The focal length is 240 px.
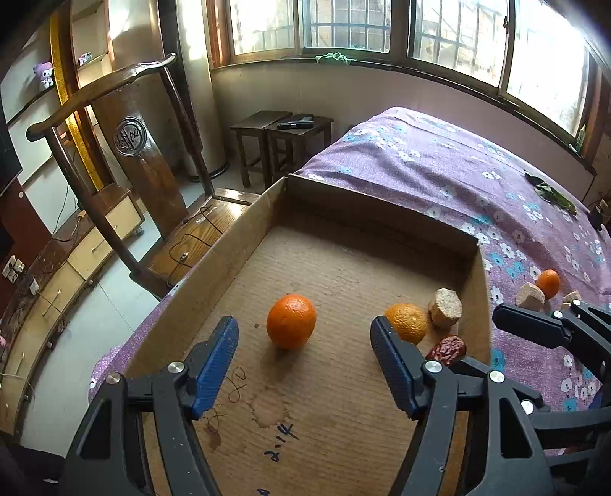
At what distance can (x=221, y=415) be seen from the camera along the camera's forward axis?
0.393ft

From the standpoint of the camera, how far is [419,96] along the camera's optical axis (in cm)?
91.8

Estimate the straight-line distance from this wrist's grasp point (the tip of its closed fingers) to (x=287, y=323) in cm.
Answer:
1.0

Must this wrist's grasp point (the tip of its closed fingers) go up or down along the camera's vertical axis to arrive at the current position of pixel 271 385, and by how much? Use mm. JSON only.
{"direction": "down", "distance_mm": 49}

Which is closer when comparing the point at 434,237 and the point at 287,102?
the point at 434,237

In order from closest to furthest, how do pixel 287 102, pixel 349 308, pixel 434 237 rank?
pixel 349 308 → pixel 434 237 → pixel 287 102

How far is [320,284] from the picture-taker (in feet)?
0.61

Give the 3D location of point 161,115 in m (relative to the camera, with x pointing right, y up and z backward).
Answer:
(-1.048, 1.037, -1.244)

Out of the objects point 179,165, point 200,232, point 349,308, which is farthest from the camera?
point 179,165

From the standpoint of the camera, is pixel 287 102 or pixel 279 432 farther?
pixel 287 102

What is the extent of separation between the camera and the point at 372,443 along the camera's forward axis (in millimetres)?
110

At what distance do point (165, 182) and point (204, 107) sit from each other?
1.23 meters

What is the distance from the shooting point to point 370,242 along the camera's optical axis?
21.5 cm

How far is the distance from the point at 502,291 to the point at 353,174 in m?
0.23

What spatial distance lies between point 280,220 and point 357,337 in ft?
0.44

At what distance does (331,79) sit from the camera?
1.08 metres

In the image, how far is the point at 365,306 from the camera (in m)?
0.17

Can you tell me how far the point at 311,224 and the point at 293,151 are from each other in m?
1.33

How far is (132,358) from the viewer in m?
0.10

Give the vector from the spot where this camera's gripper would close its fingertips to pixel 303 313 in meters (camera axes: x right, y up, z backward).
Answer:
(-0.001, 0.002, -0.003)

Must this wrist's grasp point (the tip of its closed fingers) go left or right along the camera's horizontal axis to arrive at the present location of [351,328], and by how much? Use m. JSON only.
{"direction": "right", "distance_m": 0.034}

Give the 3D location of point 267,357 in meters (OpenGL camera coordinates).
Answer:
(-0.025, -0.068, -0.149)

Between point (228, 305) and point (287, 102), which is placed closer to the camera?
point (228, 305)

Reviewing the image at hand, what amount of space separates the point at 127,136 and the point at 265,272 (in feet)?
1.83

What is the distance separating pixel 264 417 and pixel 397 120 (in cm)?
60.8

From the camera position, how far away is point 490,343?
11.8cm

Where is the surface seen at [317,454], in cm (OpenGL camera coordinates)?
(0.8, -12.1, -10.6)
